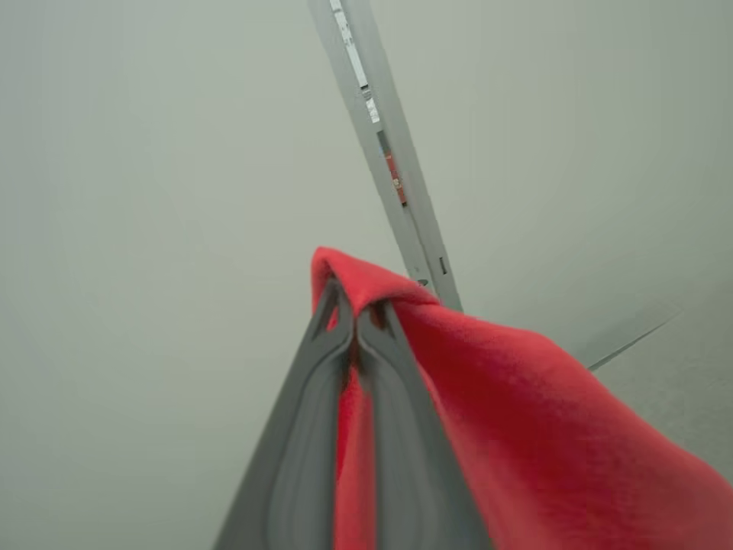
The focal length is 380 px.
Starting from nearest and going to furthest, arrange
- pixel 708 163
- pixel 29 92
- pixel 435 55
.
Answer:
1. pixel 29 92
2. pixel 435 55
3. pixel 708 163

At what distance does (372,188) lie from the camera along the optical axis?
0.595 meters

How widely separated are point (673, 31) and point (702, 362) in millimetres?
600

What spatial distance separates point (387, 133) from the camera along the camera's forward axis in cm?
57.9

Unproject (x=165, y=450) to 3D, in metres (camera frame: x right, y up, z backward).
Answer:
(-0.340, -0.297, -0.613)

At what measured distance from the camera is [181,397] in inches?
23.46

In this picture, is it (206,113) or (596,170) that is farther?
(596,170)

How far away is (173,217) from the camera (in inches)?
20.10

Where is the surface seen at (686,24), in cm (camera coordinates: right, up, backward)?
(59.6, 46.5, -68.1)

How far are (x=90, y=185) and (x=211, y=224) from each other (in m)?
0.160

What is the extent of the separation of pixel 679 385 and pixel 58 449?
90.2 cm

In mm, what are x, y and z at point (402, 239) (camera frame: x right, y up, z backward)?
(61, 62, -637)

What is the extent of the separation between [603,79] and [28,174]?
2.971ft

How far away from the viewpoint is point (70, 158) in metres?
0.438

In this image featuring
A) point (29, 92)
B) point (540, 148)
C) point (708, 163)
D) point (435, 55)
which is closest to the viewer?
point (29, 92)

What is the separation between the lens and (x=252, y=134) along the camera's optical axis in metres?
0.511

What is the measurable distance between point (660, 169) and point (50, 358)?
1130mm

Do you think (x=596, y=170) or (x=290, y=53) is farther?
(x=596, y=170)

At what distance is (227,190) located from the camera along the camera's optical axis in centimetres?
52.4

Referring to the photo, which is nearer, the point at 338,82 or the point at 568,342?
the point at 338,82

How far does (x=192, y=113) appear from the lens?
47.4 centimetres

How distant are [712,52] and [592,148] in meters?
0.327

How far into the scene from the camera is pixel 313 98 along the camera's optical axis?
1.713ft
